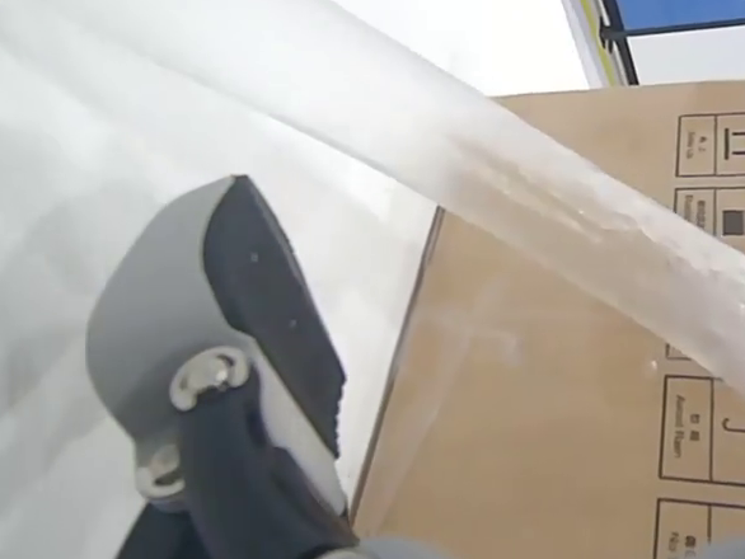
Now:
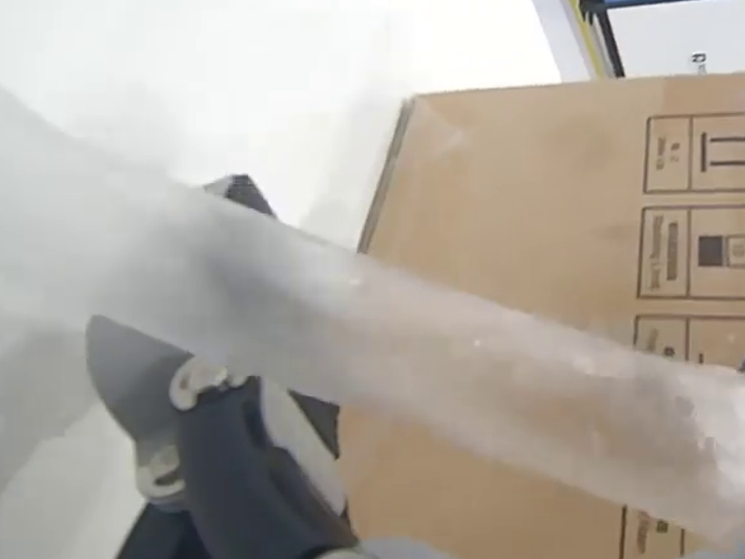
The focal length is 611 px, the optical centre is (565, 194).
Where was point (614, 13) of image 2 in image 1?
[634, 40]
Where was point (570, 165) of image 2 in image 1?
[610, 155]
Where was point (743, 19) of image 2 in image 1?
out of view
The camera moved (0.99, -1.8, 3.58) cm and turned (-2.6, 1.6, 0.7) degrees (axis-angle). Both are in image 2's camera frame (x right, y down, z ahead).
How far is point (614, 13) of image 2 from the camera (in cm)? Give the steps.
Same point in image 1: (634, 40)
Lens distortion: small
Without the rotation = (634, 40) rotated by (2.6, -1.6, -0.7) degrees = (615, 10)
Parallax in y = 10 - 13 = -3 px, too small to triangulate
Estimated depth ≈ 327.4 cm
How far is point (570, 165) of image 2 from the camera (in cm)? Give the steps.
Same point in image 1: (610, 155)
Lens distortion: small
Without the rotation = (610, 155) rotated by (2.6, -1.6, -0.7) degrees = (592, 127)
Parallax in y = 127 - 165 = -38 px
Pixels from centre = 127 - 194 = -67 px
Depth = (focal length · move down - pixels from centre · move ahead) / parallax = (611 · (-1.8) - (-67) · 3.58) / (-38) = (-1099.8 - (-239.86)) / (-38) = -859.94 / (-38) = 22.6 cm
